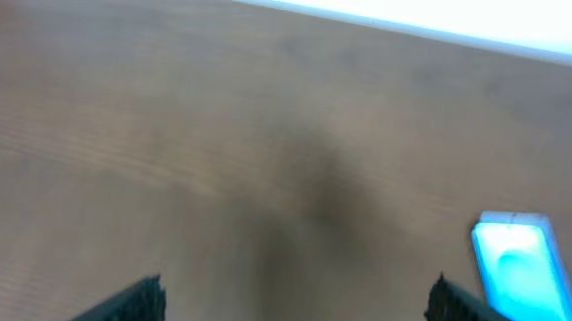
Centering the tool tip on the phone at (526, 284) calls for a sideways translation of 20.6 centimetres right.
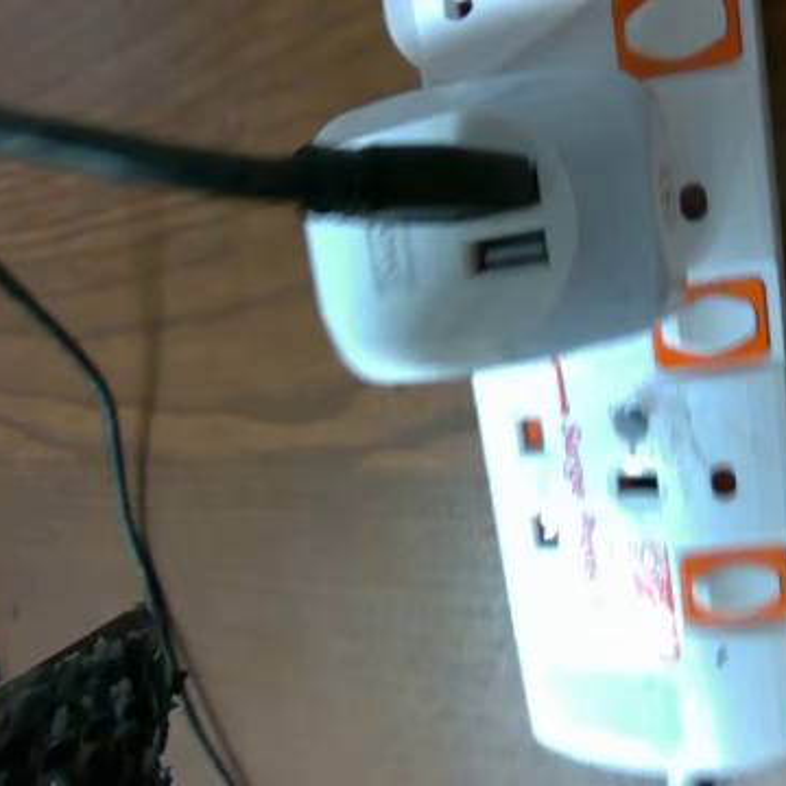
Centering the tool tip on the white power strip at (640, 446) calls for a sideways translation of 2.9 centimetres right.
